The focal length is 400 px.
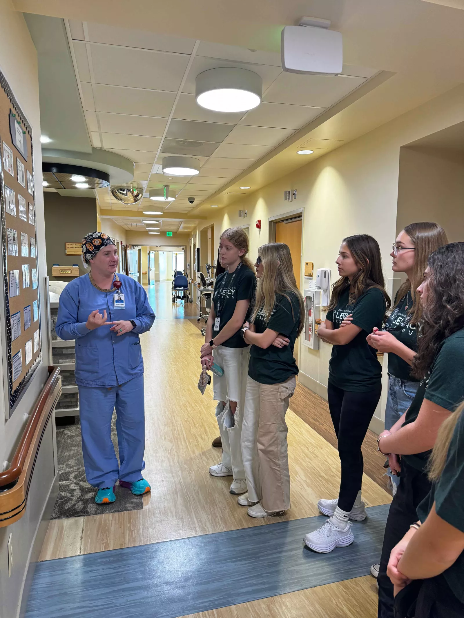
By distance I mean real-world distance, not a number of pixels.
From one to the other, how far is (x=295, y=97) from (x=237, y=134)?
1078 millimetres

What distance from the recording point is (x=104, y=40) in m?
2.52

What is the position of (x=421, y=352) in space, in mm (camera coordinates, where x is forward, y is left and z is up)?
(1231, -582, -133)

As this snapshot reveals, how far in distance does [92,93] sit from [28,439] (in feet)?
9.53

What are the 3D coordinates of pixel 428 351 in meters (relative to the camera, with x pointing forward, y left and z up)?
(1.20, -0.59, -0.13)

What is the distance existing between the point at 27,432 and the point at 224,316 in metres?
1.33

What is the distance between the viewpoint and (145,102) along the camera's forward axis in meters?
3.49

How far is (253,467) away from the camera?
7.98 ft

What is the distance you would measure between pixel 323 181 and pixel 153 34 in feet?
8.75

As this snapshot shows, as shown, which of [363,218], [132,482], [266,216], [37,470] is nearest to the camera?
[37,470]

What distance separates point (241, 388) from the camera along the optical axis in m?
2.59

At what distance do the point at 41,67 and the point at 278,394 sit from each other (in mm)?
2691

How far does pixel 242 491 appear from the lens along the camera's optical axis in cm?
261

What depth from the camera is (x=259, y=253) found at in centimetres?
238

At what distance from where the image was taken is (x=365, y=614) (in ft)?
5.61

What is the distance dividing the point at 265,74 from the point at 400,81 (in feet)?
3.08

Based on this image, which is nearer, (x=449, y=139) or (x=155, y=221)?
(x=449, y=139)

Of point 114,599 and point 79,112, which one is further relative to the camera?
point 79,112

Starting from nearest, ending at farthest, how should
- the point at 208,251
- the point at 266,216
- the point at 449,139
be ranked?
the point at 449,139, the point at 266,216, the point at 208,251

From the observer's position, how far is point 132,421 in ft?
8.31

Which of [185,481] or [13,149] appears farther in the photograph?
[185,481]

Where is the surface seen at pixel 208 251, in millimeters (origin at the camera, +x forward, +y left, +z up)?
(11758, 684, 1698)

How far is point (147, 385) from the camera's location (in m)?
4.78
